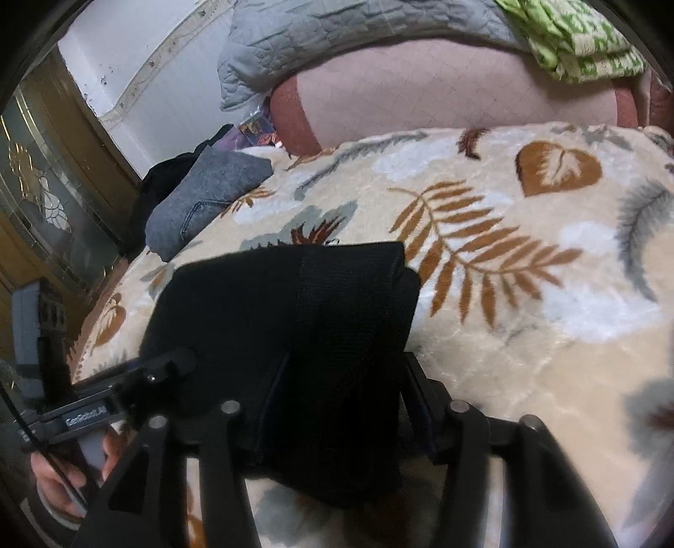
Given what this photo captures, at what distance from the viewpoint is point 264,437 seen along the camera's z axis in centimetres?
7.1

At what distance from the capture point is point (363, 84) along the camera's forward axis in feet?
1.116

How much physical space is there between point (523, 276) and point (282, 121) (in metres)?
0.504

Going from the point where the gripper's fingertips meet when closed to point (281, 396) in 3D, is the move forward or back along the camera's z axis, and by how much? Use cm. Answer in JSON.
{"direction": "back", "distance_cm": 3.4}

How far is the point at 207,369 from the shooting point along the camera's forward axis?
0.447 feet

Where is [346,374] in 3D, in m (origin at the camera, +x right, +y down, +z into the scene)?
(0.001, 0.034, 0.102)

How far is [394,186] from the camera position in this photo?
10.09 inches

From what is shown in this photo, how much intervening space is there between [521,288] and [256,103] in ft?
1.894

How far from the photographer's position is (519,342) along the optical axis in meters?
0.120

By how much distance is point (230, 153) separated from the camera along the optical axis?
1.329 feet

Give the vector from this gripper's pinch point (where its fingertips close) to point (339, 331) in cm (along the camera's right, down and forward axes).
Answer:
(-0.3, -1.9, -1.6)

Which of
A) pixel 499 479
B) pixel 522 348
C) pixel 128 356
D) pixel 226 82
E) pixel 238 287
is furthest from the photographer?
pixel 226 82

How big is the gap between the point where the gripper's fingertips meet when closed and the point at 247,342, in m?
0.054

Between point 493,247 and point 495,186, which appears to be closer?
point 493,247

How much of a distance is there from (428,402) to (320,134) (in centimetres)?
48.3

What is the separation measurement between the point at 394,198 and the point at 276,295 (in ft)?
0.546

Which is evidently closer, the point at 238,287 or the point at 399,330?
the point at 399,330

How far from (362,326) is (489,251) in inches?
4.74

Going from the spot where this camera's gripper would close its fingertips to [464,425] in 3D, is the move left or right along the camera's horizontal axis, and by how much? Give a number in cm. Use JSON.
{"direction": "right", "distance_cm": 3.5}

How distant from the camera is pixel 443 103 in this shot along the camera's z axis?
1.059ft

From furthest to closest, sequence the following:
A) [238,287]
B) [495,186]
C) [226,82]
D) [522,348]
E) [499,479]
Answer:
[226,82]
[495,186]
[238,287]
[522,348]
[499,479]

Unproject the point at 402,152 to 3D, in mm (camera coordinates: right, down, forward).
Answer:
(78, -182, 302)

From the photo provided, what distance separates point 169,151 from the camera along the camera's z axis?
809 mm

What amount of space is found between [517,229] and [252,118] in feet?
1.714

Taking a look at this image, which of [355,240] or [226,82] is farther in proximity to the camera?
[226,82]

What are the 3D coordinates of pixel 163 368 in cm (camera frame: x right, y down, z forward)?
(-11.5, 5.0, 13.2)

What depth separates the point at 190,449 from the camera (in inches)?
2.46
